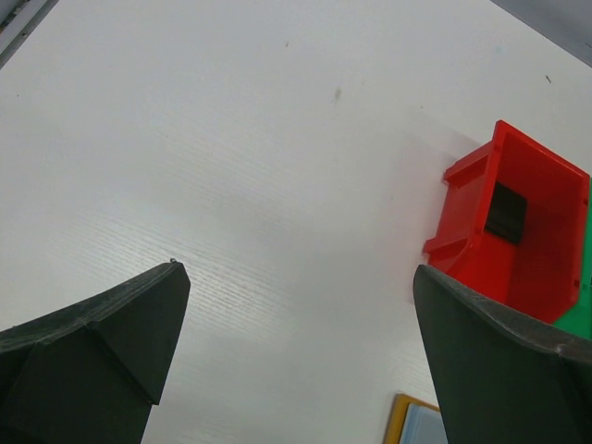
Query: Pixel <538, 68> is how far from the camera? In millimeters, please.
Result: The depth is 534 mm.
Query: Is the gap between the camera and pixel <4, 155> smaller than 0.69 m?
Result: yes
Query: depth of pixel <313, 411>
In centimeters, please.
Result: It's roughly 33.3 cm from the lens.
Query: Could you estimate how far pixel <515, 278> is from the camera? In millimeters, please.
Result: 412 mm from the camera.
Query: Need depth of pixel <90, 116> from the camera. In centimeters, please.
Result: Roughly 34.5 cm.
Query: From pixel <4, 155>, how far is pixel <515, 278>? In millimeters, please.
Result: About 481 mm apart.
